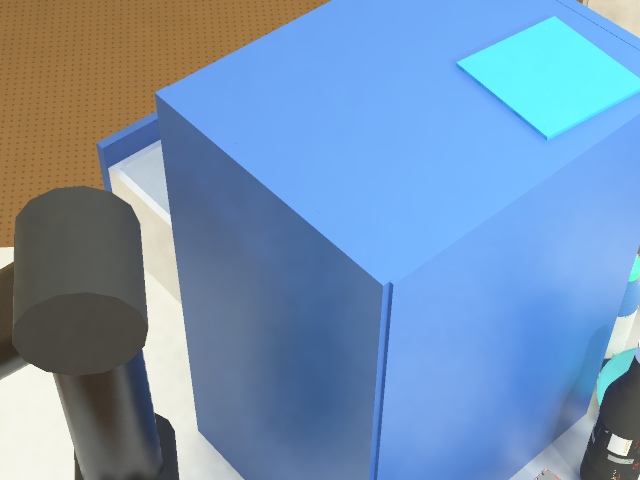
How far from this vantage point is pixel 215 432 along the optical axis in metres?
1.243

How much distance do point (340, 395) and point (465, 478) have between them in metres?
0.265

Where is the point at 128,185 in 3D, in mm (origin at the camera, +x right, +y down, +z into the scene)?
(-187, -53, 1138)

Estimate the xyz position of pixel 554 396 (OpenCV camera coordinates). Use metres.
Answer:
(0.239, 0.160, 1.189)

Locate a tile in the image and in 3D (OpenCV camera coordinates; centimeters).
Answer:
[550,77], at (18.5, -13.1, 93.7)

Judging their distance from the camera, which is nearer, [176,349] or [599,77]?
[599,77]

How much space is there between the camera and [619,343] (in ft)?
4.335

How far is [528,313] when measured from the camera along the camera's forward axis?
1002 millimetres

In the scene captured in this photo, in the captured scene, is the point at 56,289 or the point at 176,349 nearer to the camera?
the point at 56,289

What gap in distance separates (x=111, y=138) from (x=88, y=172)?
1.688 m

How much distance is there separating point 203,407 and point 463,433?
0.304 metres

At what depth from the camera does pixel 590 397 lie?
1.280m

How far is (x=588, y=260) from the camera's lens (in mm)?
1027

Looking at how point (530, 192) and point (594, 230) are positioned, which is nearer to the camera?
point (530, 192)

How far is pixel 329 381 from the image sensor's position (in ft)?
3.096

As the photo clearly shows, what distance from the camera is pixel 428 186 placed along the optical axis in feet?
2.816

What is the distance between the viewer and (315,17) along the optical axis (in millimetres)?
993

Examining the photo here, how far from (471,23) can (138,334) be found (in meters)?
0.387
